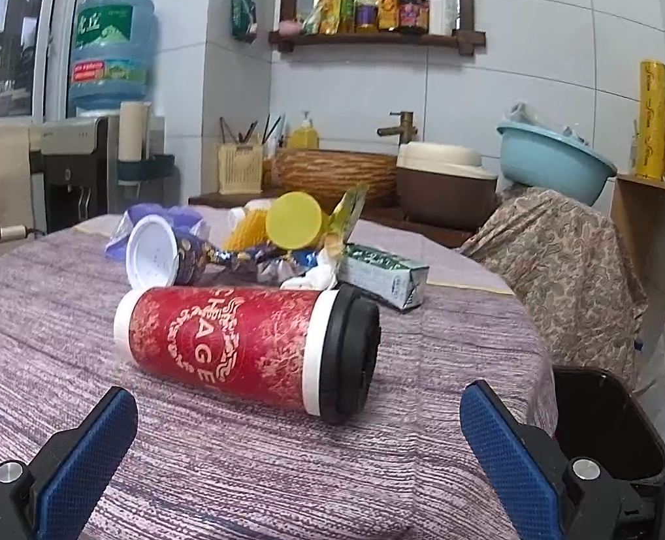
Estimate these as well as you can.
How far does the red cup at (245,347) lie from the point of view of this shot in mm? Approx. 231 millimeters
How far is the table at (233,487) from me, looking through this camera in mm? Approx. 188 millimeters
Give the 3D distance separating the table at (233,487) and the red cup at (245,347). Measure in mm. Approx. 83 millimeters
